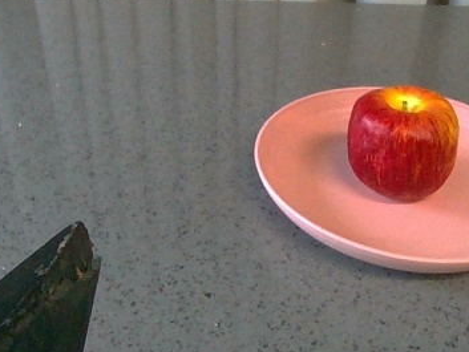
Operator: Would a gripper entering from the left border of the photo reach the apple sooner than one entering from the right border?
A: yes
B: no
Robot: B
Operator: In a left-to-right scan of the image, is the apple met after or before the midpoint?
A: before
B: after
Robot: B
